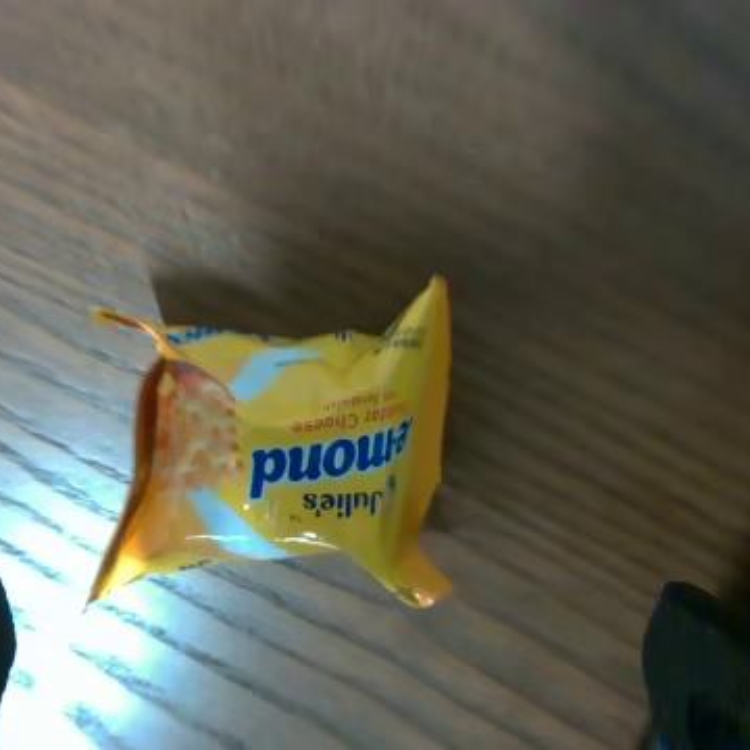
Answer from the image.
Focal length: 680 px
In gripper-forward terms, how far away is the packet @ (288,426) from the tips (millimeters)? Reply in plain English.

Moving straight along its axis, the tool tip reaches the level of the packet @ (288,426) after 27 mm.

